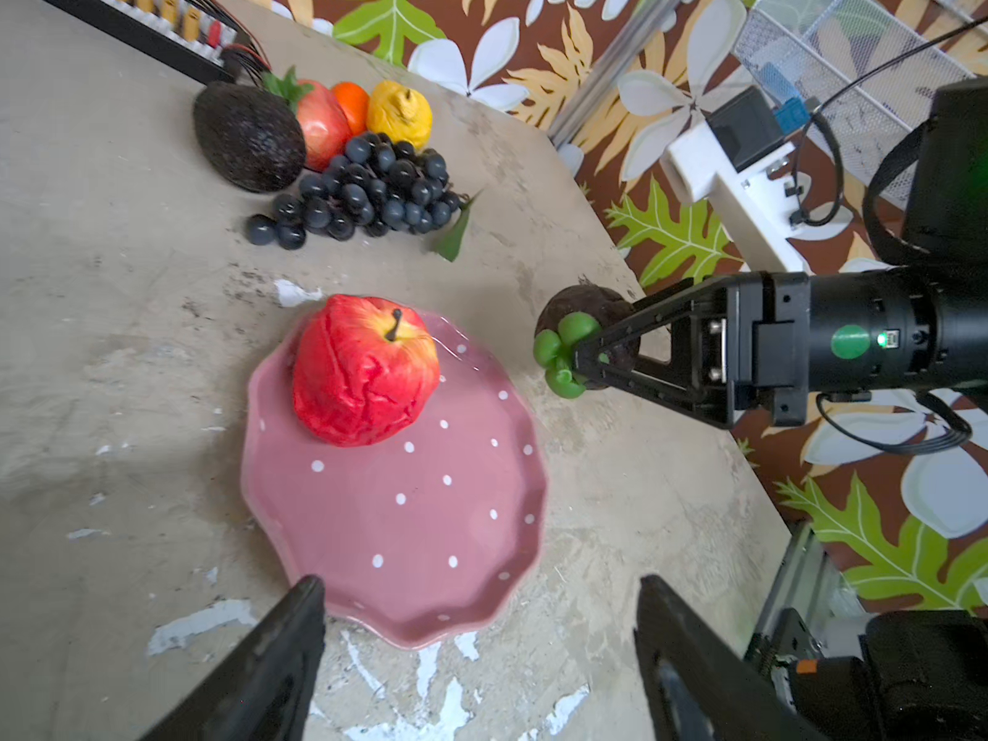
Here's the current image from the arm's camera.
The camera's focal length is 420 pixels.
Operator: Hauling the dark brown fruit at (x=588, y=306) over to the red apple, which side of the dark brown fruit at (x=588, y=306) is the leading side, right or left?
A) left B) right
Robot: A)
Operator: The gripper is over the dark brown fruit at (x=588, y=306) and must go to the red apple. Which way across the image should it move, left or right?
A) left B) right
Robot: A)
